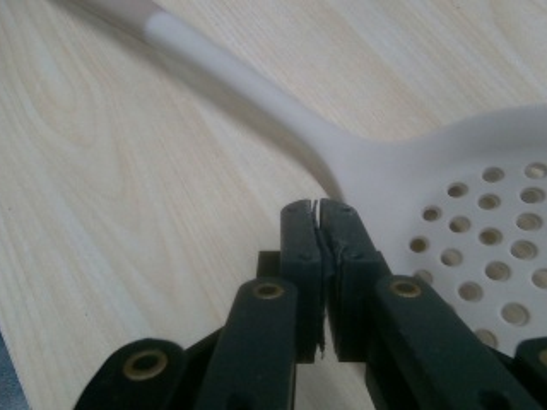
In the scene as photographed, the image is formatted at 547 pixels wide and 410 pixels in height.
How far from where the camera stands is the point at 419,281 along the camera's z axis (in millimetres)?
73

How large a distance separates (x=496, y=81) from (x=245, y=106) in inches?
4.20

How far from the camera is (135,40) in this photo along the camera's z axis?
0.18 meters

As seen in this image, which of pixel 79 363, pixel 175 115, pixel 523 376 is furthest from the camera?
pixel 175 115

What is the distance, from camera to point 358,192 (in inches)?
5.44

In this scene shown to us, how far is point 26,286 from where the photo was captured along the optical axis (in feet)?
0.50

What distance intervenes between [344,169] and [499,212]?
2.21 inches

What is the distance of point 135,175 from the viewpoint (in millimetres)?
160

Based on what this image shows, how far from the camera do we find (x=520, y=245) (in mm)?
115

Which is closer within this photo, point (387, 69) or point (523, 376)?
point (523, 376)

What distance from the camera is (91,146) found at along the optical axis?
0.17 m

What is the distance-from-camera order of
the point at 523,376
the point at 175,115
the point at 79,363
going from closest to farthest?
the point at 523,376
the point at 79,363
the point at 175,115

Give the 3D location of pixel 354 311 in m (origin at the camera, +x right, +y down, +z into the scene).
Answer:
(0.017, 0.022, 0.076)

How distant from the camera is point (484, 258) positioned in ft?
0.36

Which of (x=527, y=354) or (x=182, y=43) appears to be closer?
(x=527, y=354)

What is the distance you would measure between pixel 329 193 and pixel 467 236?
0.05 meters

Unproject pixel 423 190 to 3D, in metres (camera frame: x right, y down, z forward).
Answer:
(0.055, -0.005, 0.135)

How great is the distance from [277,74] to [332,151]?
1.77 inches

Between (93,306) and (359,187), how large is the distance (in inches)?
4.48

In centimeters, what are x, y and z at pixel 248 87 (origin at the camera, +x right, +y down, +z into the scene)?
(-1.1, -5.2, 16.4)

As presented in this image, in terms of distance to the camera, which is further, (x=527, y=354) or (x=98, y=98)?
(x=98, y=98)

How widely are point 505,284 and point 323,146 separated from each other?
0.08 m

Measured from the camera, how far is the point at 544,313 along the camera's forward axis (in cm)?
9.6
